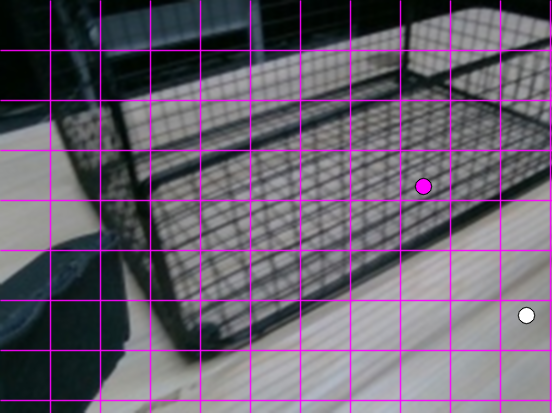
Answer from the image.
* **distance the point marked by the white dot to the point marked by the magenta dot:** 0.12 m.
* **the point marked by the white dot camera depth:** 0.23 m.
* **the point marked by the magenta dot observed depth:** 0.33 m.
